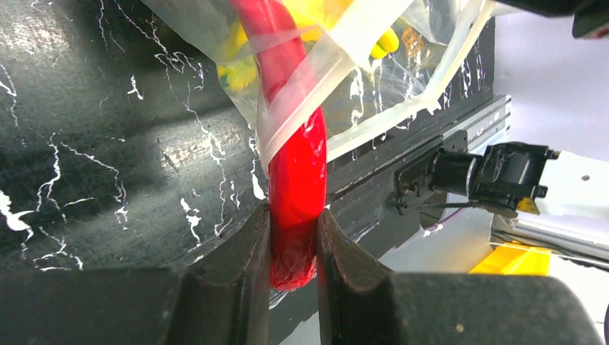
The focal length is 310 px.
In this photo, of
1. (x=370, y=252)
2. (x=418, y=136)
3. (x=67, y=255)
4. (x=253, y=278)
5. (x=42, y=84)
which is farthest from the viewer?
(x=418, y=136)

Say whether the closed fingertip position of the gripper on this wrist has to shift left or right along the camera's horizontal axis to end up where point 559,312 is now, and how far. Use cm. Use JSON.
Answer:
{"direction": "right", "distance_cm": 2.9}

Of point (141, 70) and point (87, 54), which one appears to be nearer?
point (87, 54)

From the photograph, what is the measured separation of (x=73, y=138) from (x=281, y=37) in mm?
167

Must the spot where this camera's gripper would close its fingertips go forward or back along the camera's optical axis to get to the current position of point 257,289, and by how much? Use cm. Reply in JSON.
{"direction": "back", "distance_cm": 6.0}

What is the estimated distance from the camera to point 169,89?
8.84 inches

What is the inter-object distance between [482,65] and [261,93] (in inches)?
22.40

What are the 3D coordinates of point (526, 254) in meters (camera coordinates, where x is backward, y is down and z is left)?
(-0.689, 0.177, -0.512)

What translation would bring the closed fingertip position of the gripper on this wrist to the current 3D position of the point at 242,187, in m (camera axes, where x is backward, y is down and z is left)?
(-0.128, -0.007, 0.048)

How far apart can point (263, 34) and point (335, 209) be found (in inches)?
11.18

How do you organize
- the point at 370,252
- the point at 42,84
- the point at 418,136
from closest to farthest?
the point at 42,84 < the point at 370,252 < the point at 418,136

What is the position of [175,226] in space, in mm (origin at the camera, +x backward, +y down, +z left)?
(-245, 40, 98)

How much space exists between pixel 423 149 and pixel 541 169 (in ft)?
0.472

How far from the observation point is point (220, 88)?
248 millimetres

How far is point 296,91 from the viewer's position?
0.104 metres

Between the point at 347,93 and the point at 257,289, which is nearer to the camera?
the point at 257,289

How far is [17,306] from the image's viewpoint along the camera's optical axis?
0.102 feet

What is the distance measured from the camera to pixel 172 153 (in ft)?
0.769

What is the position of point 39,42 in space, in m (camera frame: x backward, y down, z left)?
(-0.176, -0.077, 0.149)

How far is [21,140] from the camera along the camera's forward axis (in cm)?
17.9

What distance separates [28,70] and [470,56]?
1.839 ft

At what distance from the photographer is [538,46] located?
1.812ft

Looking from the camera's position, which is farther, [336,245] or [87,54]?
[87,54]

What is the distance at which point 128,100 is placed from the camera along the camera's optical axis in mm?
209

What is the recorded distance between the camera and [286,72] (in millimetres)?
102

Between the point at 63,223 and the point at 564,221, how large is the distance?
0.819 m

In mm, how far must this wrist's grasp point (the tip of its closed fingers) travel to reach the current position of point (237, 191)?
136
